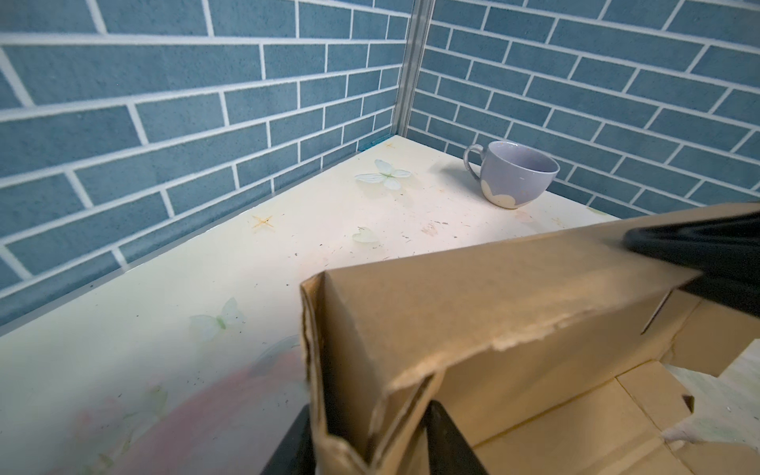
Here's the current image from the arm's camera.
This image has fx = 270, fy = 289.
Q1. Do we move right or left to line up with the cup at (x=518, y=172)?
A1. Should be right.

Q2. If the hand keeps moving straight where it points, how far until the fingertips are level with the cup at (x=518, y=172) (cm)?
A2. The cup at (x=518, y=172) is 36.8cm ahead.

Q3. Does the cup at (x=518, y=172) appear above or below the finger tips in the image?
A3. The cup at (x=518, y=172) appears above the finger tips in the image.

